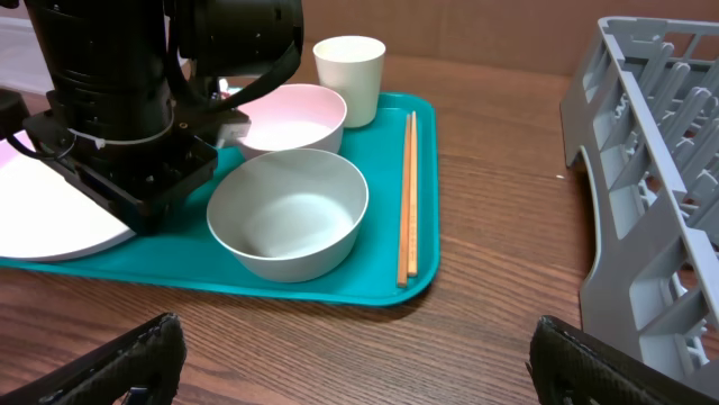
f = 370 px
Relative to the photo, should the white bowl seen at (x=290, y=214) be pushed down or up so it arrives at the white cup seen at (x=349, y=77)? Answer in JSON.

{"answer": "up"}

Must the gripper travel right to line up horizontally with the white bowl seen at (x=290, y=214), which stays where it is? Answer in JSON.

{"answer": false}

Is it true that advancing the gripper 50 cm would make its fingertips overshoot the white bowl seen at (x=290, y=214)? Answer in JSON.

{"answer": true}

